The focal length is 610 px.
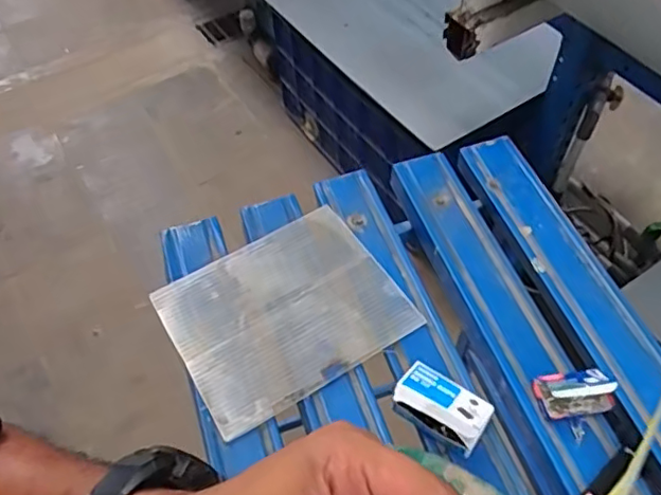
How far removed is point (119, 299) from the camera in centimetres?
169.6

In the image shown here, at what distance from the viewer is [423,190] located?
794mm

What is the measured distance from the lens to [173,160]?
1937mm

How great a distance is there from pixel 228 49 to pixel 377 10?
2.736ft

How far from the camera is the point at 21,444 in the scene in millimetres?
323

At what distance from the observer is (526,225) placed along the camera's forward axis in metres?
0.750

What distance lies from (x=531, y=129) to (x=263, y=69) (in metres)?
1.009

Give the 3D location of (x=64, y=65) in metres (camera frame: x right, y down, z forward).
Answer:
(-0.942, -0.646, 2.157)

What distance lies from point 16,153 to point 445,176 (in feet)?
5.109

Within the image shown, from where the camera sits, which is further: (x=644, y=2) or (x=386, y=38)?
(x=386, y=38)

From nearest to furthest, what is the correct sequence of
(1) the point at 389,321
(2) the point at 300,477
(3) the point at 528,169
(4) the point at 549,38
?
(2) the point at 300,477
(1) the point at 389,321
(3) the point at 528,169
(4) the point at 549,38

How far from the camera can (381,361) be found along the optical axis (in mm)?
651

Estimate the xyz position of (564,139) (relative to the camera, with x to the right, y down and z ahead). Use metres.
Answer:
(0.522, -0.243, 1.364)

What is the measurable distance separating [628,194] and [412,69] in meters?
0.803

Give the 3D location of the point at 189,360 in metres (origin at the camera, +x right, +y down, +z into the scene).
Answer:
(-0.151, 0.121, 0.652)

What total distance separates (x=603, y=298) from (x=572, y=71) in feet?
2.418

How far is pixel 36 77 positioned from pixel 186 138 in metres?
0.654

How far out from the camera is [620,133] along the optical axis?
5.998 feet

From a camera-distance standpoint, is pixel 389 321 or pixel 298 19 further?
pixel 298 19

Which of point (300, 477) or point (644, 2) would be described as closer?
point (300, 477)

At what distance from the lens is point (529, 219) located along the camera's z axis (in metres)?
0.754

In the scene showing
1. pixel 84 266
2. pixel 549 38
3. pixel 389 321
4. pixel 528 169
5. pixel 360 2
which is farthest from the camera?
pixel 84 266

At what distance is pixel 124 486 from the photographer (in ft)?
0.861
